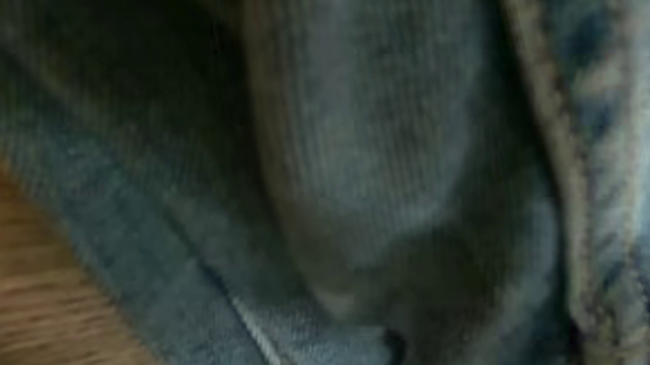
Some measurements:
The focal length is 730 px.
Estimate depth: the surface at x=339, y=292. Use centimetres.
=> 9.4
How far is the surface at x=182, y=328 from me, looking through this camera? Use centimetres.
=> 10.1
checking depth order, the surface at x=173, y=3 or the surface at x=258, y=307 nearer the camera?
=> surface at x=173, y=3
